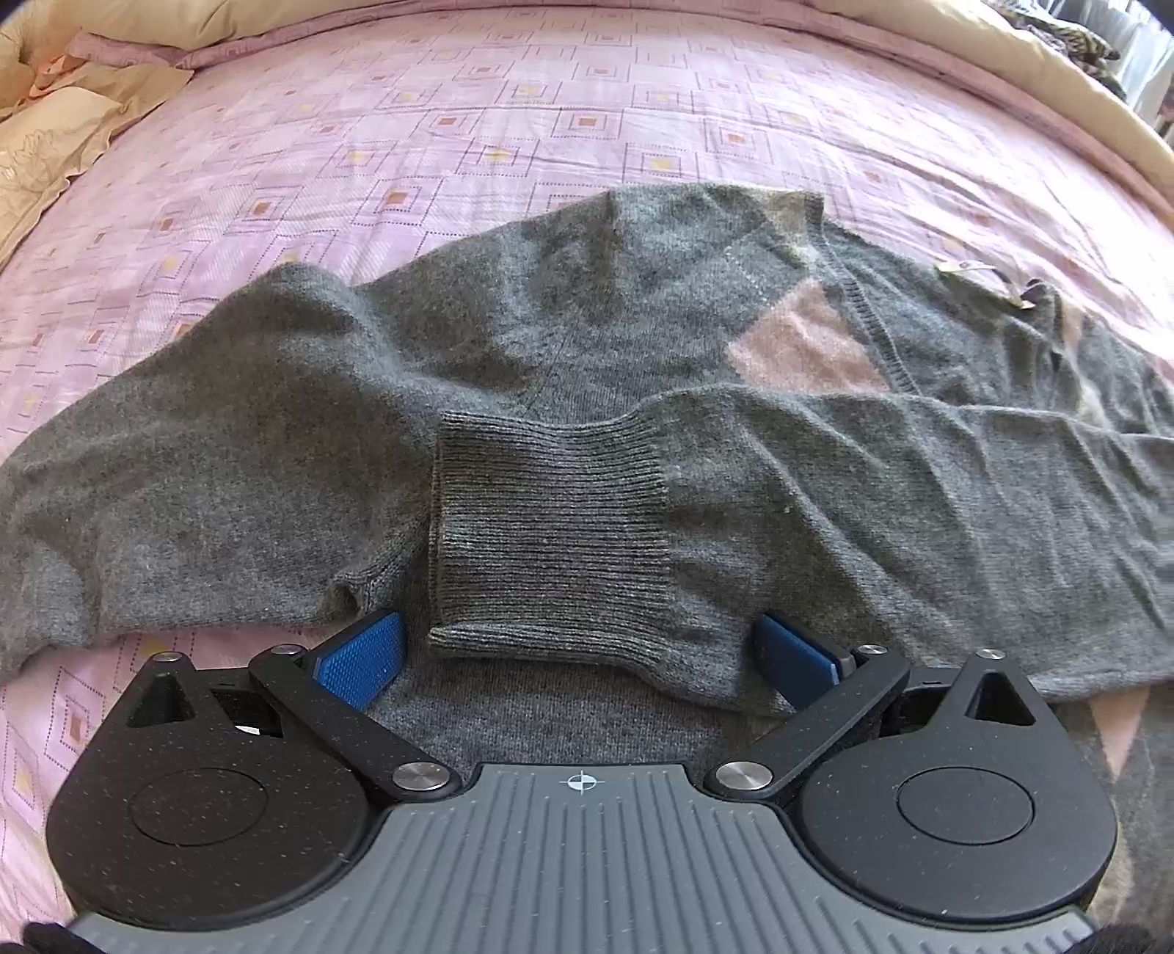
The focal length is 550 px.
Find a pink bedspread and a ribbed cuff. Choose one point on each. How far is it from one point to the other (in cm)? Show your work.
Pink bedspread: at (352, 150), depth: about 25.1 cm
Ribbed cuff: at (548, 521), depth: about 14.7 cm
Gap across the image: about 23.8 cm
Depth gap = 25.1 - 14.7 = 10.4 cm
Total distance = sqrt(gap across the image^2 + depth gap^2) = sqrt(23.8^2 + 10.4^2) = 26.0 cm
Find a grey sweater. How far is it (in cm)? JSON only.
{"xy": [617, 425], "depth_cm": 16.0}
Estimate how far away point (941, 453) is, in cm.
16.3
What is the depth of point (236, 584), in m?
0.142
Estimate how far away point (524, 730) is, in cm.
13.2
